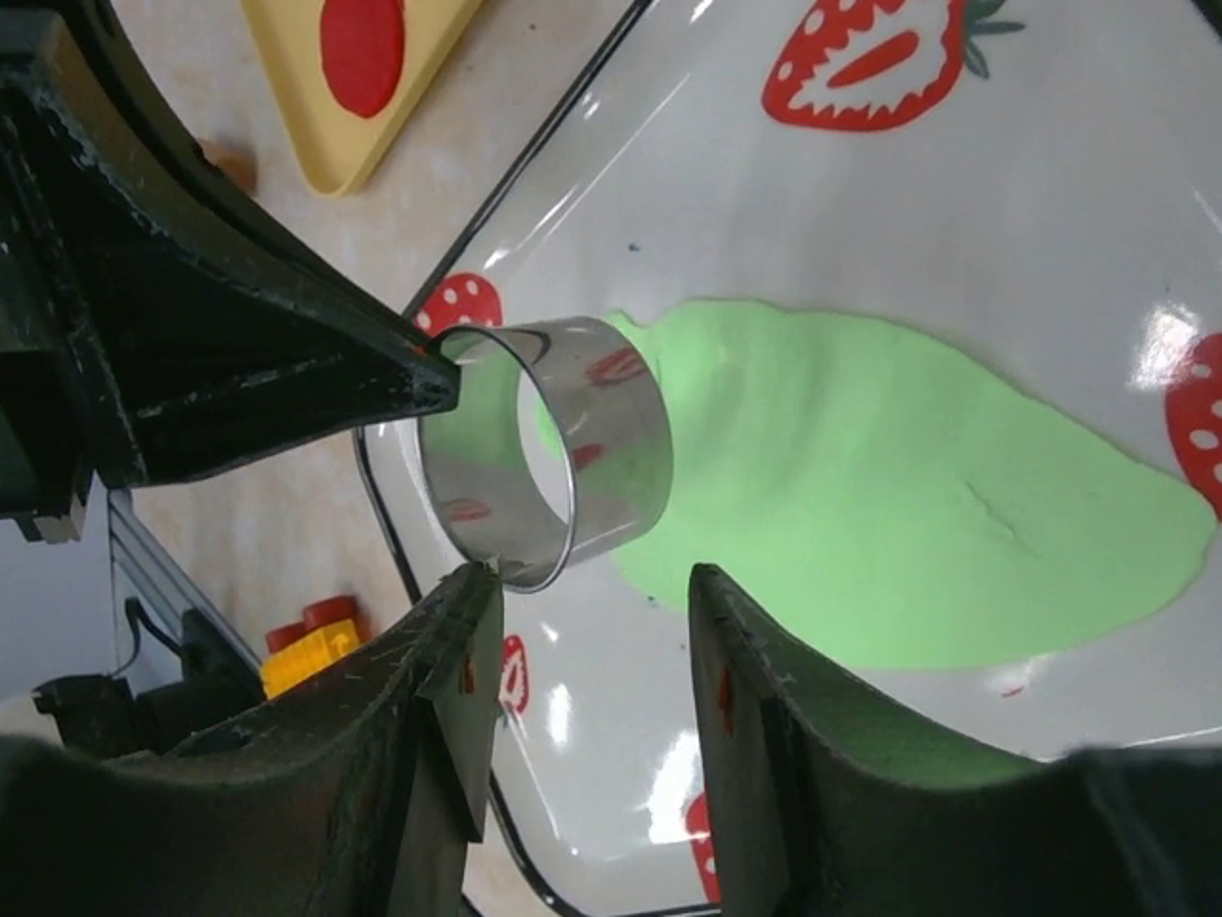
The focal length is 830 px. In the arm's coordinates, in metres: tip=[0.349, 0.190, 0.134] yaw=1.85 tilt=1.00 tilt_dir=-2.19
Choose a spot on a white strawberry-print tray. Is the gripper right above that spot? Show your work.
White strawberry-print tray: at (1054, 180)
Where the gripper would land: (882, 495)
Error right in the picture ≈ 0.039 m
Error up in the picture ≈ 0.079 m
Picture right, in the arm's axes = (cos(yaw), sin(yaw)) = (cos(1.85), sin(1.85)) = (-0.276, 0.961)
Picture up, in the arm's axes = (-sin(yaw), cos(yaw)) = (-0.961, -0.276)
Move = error right * picture right + error up * picture up = 0.039 * (-0.276, 0.961) + 0.079 * (-0.961, -0.276) = (-0.087, 0.016) m
Target = tip + move = (0.349, 0.190) + (-0.087, 0.016) = (0.262, 0.206) m
Length of the move = sqrt((-0.087)^2 + 0.016^2) = 0.088 m
Lined up (within 0.02 m)? 0.088 >= 0.02, so no
